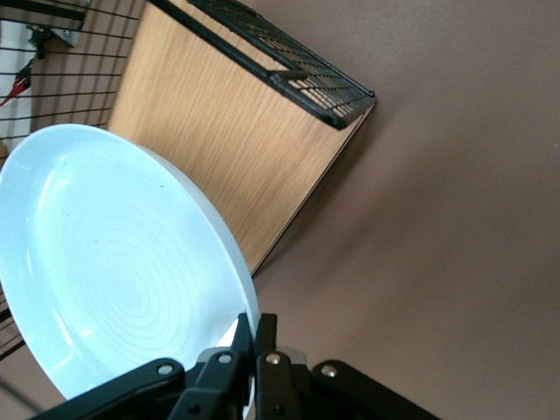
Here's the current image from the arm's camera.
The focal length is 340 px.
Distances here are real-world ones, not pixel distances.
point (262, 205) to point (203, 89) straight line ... 85 millimeters
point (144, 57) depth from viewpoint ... 222 millimeters
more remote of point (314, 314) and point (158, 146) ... point (314, 314)
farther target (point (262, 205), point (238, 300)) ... point (262, 205)
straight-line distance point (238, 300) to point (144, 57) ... 172 millimeters
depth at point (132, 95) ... 235 millimeters
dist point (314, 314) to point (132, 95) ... 342 millimeters
